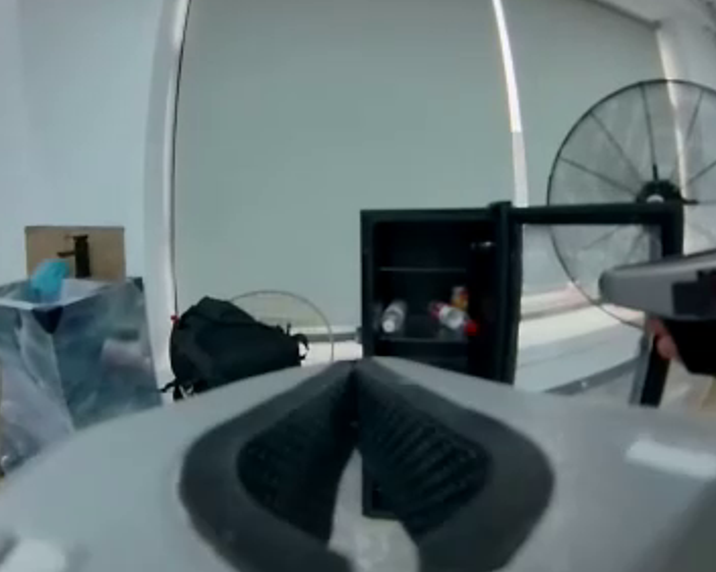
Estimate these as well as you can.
Q1. Can you tell me which is farther away, point (180,412) or point (265,296)?
1) point (180,412)
2) point (265,296)
A1. 2) point (265,296)

Q2. Can you tell me which is farther away, point (605,141) or point (558,60)?
1) point (605,141)
2) point (558,60)
A2. 2) point (558,60)

Q3. Can you tell me which is farther away, point (336,377) or point (171,257)?
1) point (336,377)
2) point (171,257)
A3. 2) point (171,257)

Q4. Estimate the distance between the camera and point (322,208).
1) 4 ft
2) 6 ft
A4. 1) 4 ft

Q5. From point (558,60), how far is point (322,208)?
1) 9 ft
2) 6 ft
A5. 2) 6 ft

